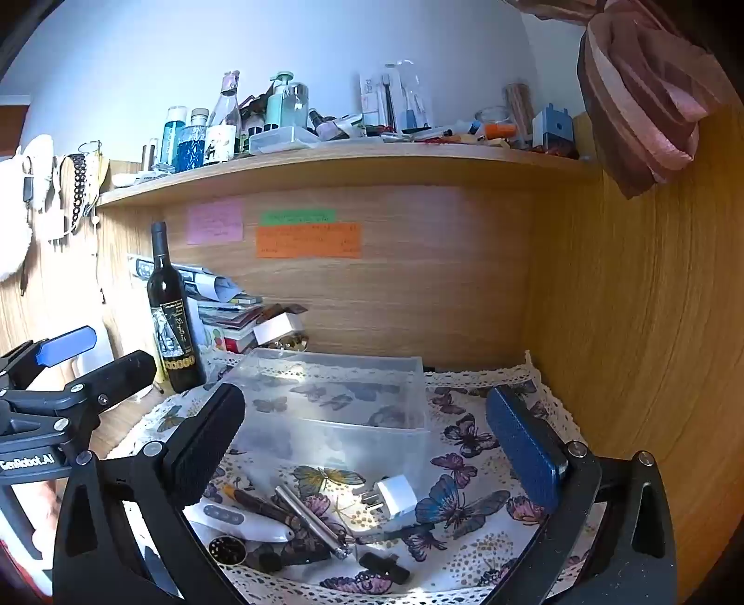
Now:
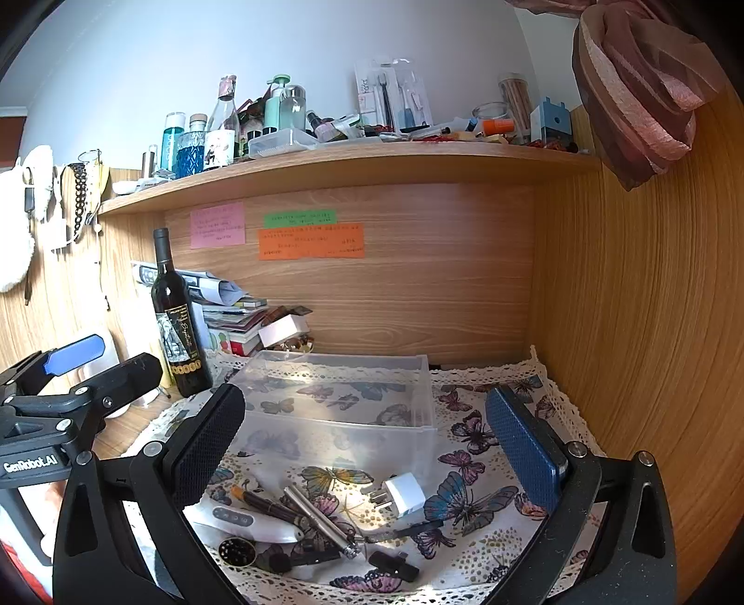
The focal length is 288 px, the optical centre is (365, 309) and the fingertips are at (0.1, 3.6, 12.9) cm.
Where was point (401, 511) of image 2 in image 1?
[392, 513]
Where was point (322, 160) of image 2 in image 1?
[323, 159]
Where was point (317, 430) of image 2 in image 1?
[310, 430]
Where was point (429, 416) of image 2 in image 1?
[423, 418]
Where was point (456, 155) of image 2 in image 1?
[457, 157]
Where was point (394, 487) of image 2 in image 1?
[386, 488]
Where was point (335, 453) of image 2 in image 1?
[327, 453]
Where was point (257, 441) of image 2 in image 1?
[248, 439]
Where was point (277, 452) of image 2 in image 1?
[269, 451]
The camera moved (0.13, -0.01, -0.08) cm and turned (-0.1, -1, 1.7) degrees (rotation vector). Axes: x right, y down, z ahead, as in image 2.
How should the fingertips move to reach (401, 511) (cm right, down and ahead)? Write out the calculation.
In image 1: (392, 513)
Lens distortion: too large to triangulate
Estimated depth ≈ 21.1 cm
Right of the camera ≈ 3.2 cm
Down from the camera ≈ 18.2 cm
From the fingertips = (right, down, depth) - fingertips = (3.2, 18.2, 21.1) - (0.1, 3.6, 12.9) = (3.1, 14.6, 8.2) cm
Between the fingers? no
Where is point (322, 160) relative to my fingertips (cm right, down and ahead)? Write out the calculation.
In image 1: (323, 159)
Lens distortion: too large to triangulate
Estimated depth ≈ 26.8 cm
Right of the camera ≈ -4.5 cm
Down from the camera ≈ -15.4 cm
From the fingertips = (right, down, depth) - fingertips = (-4.5, -15.4, 26.8) - (0.1, 3.6, 12.9) = (-4.6, -19.0, 13.9) cm
Between the fingers? no
